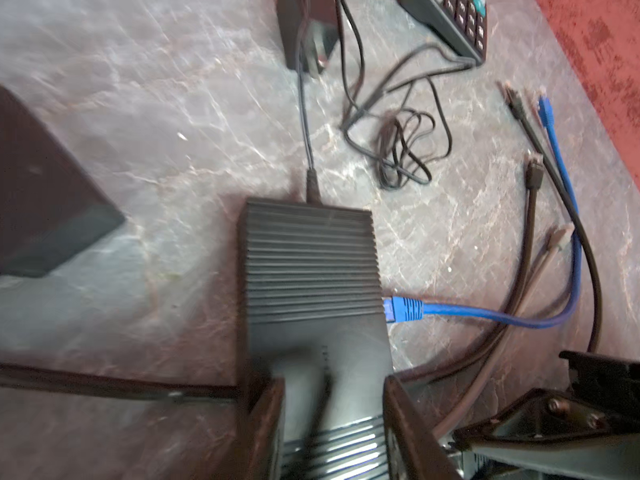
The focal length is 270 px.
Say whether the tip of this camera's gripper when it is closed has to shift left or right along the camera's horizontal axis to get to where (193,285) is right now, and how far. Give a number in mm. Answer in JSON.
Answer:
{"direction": "left", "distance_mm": 62}

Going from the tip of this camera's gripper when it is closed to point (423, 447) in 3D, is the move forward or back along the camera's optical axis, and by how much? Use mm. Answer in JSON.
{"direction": "back", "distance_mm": 31}

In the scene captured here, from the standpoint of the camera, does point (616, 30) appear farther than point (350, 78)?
Yes

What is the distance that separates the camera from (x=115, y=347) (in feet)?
0.365

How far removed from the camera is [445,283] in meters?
0.189

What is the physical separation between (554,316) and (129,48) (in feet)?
1.153

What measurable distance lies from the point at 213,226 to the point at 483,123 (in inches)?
10.87

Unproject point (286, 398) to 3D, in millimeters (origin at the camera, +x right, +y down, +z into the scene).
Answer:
(-12, 55, 101)

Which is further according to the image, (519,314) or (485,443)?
(519,314)

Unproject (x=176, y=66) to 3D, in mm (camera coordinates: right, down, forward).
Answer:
(-78, -89, 152)

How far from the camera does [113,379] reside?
10.6cm

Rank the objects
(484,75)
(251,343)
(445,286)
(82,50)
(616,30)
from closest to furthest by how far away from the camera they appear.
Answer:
(251,343) → (82,50) → (445,286) → (484,75) → (616,30)

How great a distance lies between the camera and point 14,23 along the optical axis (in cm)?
12.7

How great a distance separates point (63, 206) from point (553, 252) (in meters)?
0.341

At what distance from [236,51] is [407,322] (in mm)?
190

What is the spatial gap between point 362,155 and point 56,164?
0.154 meters

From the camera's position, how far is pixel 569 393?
0.505 feet

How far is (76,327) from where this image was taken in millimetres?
108

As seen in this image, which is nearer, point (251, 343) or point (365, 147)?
point (251, 343)

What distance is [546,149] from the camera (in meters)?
0.311

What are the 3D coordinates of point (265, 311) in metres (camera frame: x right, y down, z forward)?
(-0.021, 0.026, 0.107)

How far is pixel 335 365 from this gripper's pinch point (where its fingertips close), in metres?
0.017

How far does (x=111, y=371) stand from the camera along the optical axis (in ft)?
0.357

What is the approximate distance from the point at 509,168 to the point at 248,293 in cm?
28.6

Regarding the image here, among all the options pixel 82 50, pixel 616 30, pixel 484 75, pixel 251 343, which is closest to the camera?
pixel 251 343

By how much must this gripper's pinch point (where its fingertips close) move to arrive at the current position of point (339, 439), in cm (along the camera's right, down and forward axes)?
(0.3, 2.1, 1.0)

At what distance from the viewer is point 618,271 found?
0.305 m
